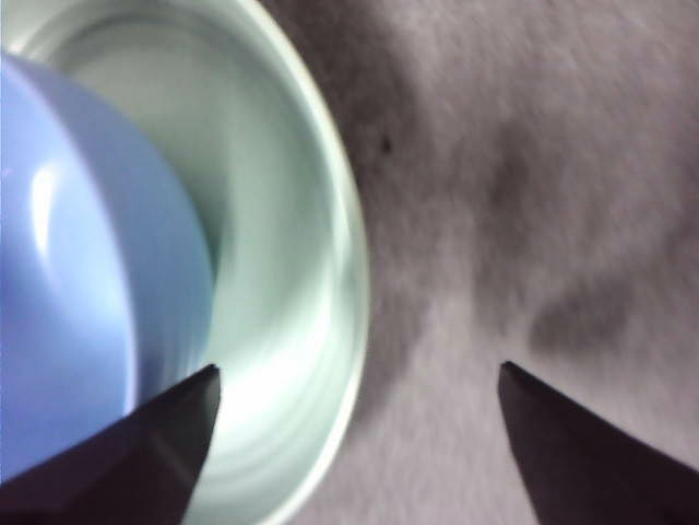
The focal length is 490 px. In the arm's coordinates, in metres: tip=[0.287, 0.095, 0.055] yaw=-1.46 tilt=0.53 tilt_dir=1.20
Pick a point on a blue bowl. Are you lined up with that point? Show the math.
Blue bowl: at (89, 314)
Going straight down, the gripper lands at: (404, 348)
Offset right in the image ≈ -0.107 m
Offset up in the image ≈ 0.003 m
Image right, in the arm's axes = (cos(yaw), sin(yaw)) = (cos(-1.46), sin(-1.46)) = (0.111, -0.994)
Image up, in the arm's axes = (-sin(yaw), cos(yaw)) = (0.994, 0.111)
Move = offset right · image right + offset up · image up = -0.107 · (0.111, -0.994) + 0.003 · (0.994, 0.111) = (-0.009, 0.107) m
Target = tip + move = (0.287, 0.095) + (-0.009, 0.107) = (0.278, 0.202) m
Length of the move = √((-0.009)² + 0.107²) = 0.107 m
Lined up (within 0.02 m)? 0.107 ≥ 0.02, so no
